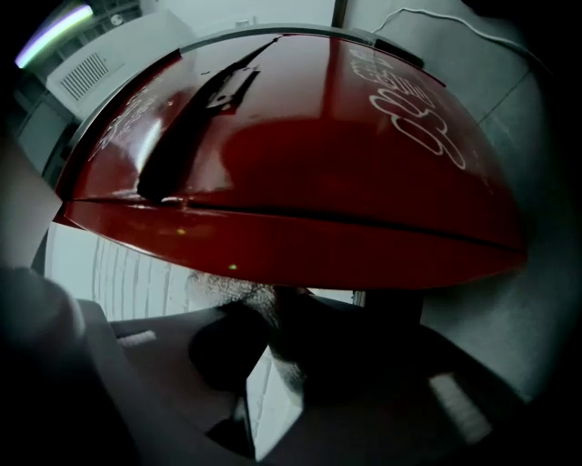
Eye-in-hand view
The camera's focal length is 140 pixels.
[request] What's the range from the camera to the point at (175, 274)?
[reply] 23.6 cm, roughly.
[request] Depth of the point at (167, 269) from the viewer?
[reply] The depth is 23.8 cm.
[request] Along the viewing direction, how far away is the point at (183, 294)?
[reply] Roughly 22.8 cm from the viewpoint.
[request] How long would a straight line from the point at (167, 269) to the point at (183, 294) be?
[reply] Approximately 6.7 cm.
